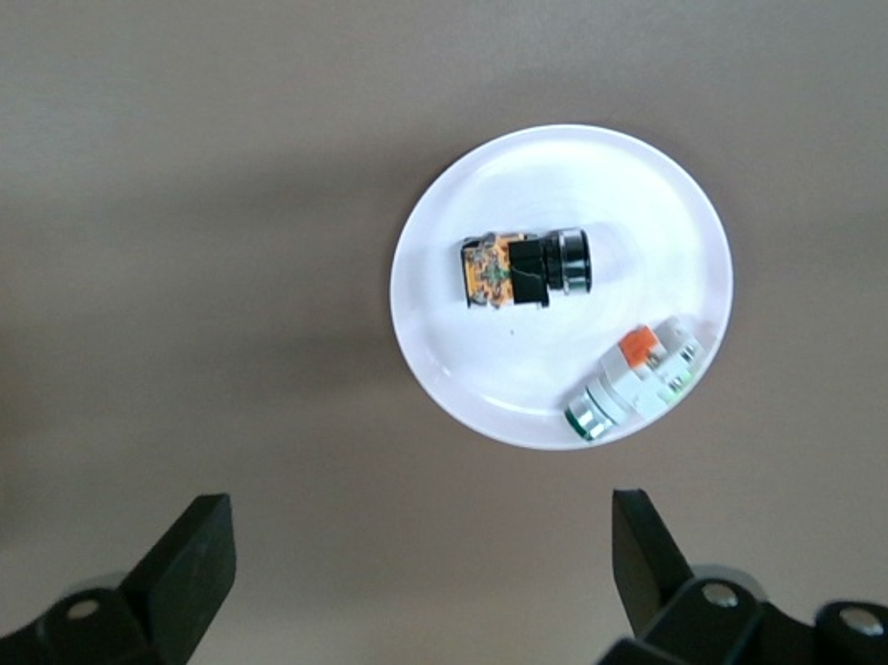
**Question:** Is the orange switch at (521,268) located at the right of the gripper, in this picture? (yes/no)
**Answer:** yes

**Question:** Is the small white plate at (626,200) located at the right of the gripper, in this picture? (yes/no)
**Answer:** yes

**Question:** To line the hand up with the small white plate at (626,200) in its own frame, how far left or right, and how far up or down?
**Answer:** Move 0.101 m right and 0.075 m up.

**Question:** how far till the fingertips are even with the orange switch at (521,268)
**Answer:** Something like 0.175 m.

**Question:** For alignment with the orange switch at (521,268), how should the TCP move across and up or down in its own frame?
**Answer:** Move 0.042 m right and 0.040 m up.

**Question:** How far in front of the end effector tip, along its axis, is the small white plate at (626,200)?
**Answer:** That'd be 0.196 m.

